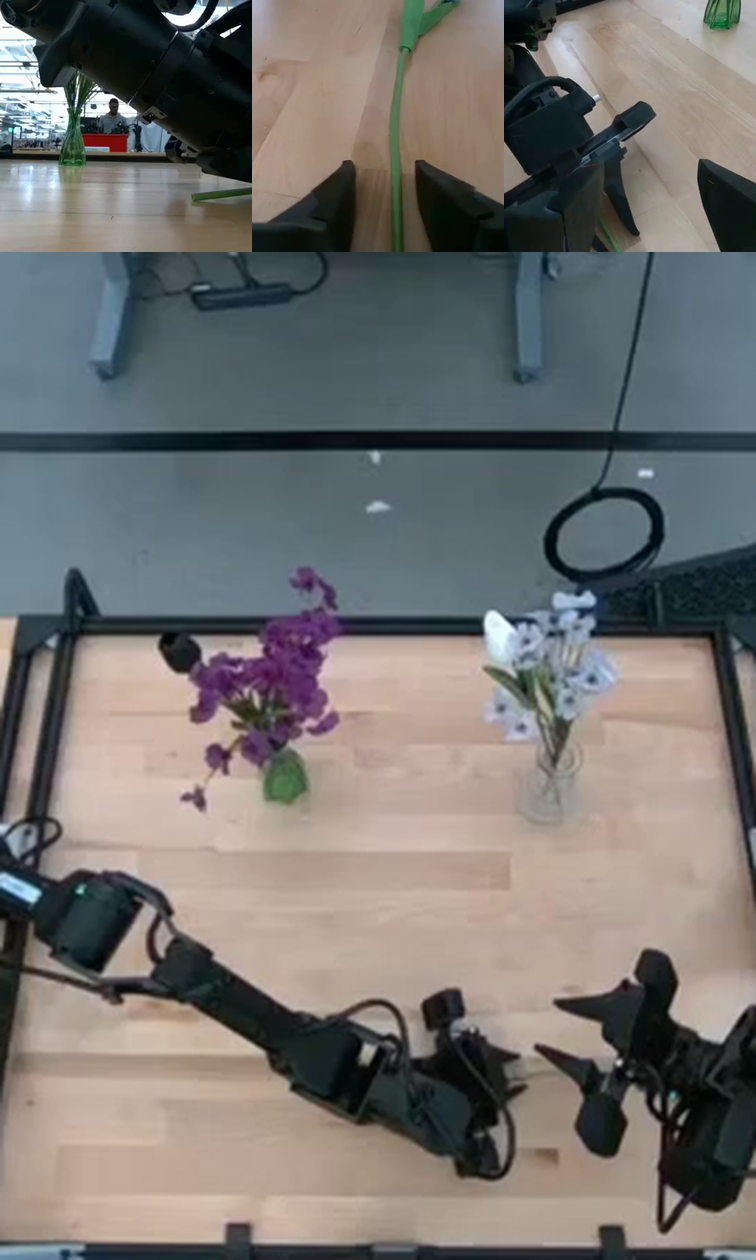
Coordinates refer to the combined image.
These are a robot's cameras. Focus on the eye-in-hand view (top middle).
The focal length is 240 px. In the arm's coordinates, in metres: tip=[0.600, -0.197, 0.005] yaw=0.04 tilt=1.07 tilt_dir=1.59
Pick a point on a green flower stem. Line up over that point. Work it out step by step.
Green flower stem: pixel (396, 125)
Spot straight below the gripper: (383, 175)
Gap right in the picture ≈ 0.008 m
Gap up in the picture ≈ 0.025 m
Picture right, in the arm's axes = (cos(yaw), sin(yaw)) = (cos(0.04), sin(0.04)) = (0.999, 0.040)
Picture up, in the arm's axes = (-sin(yaw), cos(yaw)) = (-0.040, 0.999)
Move = gap right × picture right + gap up × picture up = 0.008 × (0.999, 0.040) + 0.025 × (-0.040, 0.999) = (0.007, 0.025) m
Target = tip + move = (0.600, -0.197) + (0.007, 0.025) = (0.607, -0.172) m
Distance to move = √(0.007² + 0.025²) = 0.026 m
Already lined up (within 0.02 m)? 0.026 ≥ 0.02, so no
